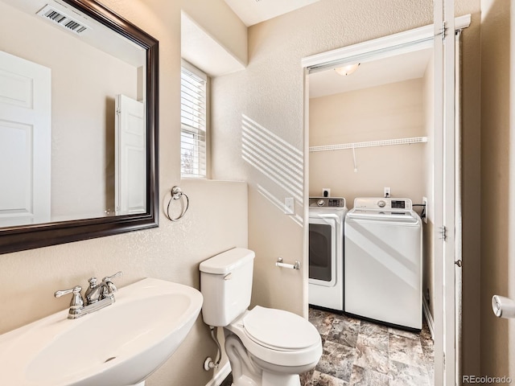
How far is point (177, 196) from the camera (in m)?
1.285
